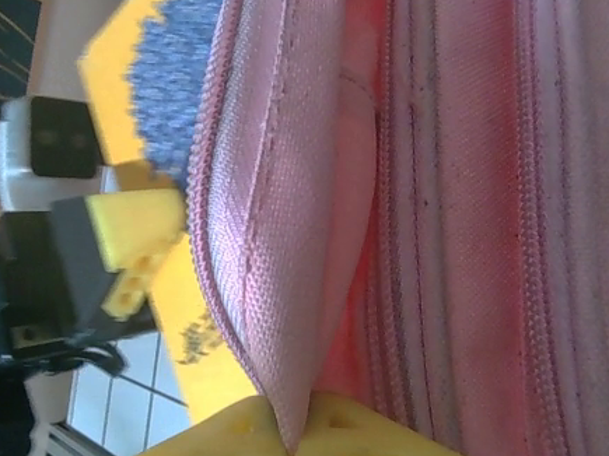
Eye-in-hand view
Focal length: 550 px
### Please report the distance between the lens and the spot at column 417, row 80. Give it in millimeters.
110 mm

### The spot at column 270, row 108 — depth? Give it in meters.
0.083 m

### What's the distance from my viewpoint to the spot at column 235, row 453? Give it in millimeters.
71 mm

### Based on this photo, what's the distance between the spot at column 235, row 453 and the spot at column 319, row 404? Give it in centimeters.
1.9 cm

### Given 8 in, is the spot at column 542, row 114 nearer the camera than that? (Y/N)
Y

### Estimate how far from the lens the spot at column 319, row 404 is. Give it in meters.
0.085 m

